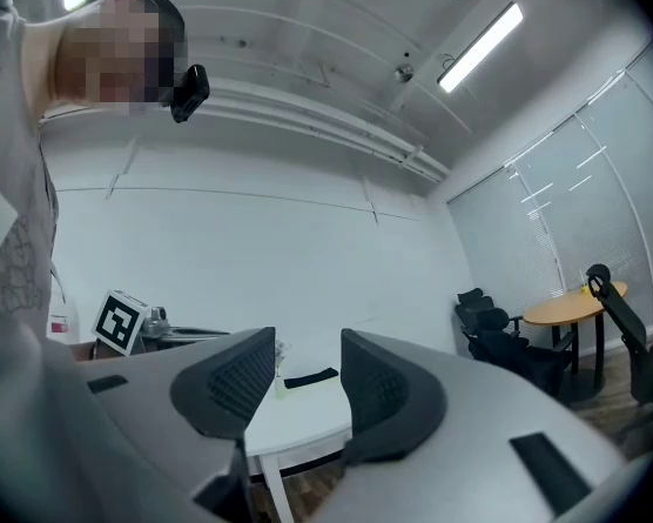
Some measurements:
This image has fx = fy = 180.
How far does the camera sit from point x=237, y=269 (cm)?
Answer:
~108.5 cm
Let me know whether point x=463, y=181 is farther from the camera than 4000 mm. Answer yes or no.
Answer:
no
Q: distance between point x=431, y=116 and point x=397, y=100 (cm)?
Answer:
~76.6 cm
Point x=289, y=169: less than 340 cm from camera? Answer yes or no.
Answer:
yes
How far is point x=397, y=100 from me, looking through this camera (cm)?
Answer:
~173.2 cm
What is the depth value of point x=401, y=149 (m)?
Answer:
~1.785 m
